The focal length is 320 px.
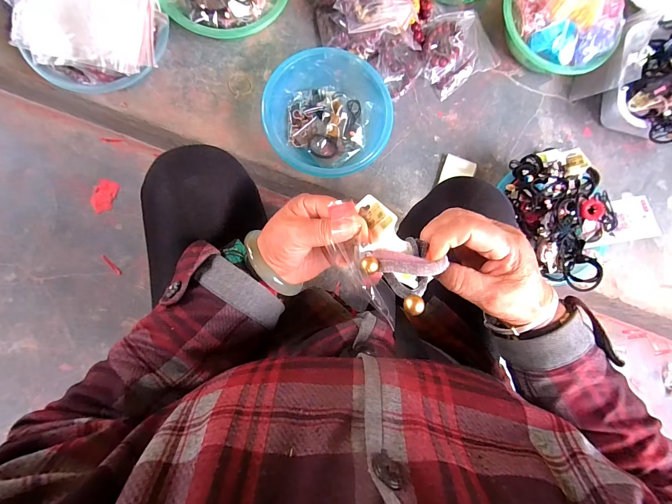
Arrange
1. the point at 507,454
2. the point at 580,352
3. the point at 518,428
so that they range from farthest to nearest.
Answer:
the point at 580,352
the point at 518,428
the point at 507,454

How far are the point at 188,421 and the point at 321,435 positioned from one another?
85 millimetres

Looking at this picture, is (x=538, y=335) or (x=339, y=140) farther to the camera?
(x=339, y=140)

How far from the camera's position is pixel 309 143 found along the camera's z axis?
23.50 inches

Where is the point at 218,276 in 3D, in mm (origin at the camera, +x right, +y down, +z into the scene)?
(-103, 21, 276)

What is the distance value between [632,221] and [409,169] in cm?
40.0

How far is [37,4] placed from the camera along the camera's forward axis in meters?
0.483

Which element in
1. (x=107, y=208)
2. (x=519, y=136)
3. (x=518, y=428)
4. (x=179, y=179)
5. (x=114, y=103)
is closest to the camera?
(x=518, y=428)

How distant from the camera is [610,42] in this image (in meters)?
0.596

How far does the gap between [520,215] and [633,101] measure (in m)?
0.334

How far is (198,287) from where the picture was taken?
281 millimetres

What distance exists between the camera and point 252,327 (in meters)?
0.292

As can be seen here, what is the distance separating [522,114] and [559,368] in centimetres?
60.0

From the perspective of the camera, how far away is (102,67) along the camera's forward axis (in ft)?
1.640

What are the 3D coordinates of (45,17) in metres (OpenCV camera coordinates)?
(-0.446, -0.360, 0.484)

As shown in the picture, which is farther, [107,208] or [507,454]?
[107,208]

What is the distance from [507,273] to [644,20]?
758mm

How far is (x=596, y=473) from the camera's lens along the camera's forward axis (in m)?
0.168

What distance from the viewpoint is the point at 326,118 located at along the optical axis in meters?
0.593

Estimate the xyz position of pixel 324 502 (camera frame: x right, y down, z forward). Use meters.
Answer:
(-0.006, 0.122, 0.154)

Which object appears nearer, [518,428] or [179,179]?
[518,428]

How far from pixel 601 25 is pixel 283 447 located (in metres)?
0.840

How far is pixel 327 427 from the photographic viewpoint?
18.2 cm
